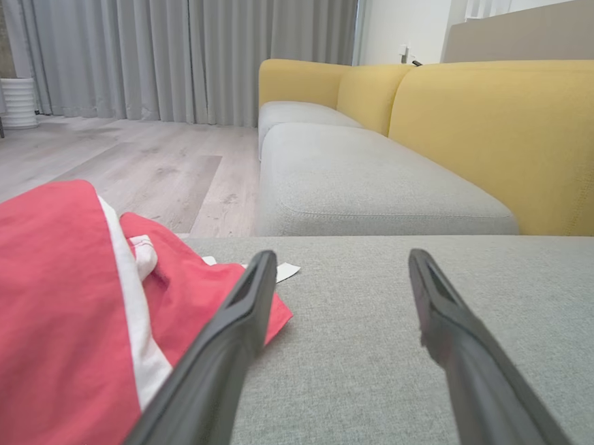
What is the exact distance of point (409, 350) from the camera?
23.9 cm

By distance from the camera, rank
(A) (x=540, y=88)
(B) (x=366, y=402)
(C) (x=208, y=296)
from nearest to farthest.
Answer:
1. (B) (x=366, y=402)
2. (C) (x=208, y=296)
3. (A) (x=540, y=88)

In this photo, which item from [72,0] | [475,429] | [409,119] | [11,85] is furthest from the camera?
[72,0]

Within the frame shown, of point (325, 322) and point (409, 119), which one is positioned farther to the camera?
point (409, 119)

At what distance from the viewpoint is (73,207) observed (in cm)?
23.0

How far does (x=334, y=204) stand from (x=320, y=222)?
0.047 metres

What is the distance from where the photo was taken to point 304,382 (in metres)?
0.217

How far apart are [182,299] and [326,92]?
2728 mm

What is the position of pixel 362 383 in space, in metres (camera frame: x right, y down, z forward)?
(0.043, 0.108, 0.214)

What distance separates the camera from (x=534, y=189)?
27.88 inches

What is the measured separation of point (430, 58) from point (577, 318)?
193.0cm

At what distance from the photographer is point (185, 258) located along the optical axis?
310 millimetres

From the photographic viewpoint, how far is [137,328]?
201 millimetres

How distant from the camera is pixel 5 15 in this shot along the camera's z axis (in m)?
2.856

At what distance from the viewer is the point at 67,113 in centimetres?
338.4

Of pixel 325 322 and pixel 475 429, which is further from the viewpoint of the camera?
pixel 325 322

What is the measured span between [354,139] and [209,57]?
2684 mm

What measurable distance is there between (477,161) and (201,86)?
3.103m

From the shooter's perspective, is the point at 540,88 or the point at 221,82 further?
the point at 221,82

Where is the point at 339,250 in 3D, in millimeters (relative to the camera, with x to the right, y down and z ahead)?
(53, 35, 404)

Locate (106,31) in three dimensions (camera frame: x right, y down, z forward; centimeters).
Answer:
(-166.9, -169.0, 315.4)

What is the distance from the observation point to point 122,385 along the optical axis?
18.4 centimetres

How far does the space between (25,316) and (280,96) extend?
289.0cm
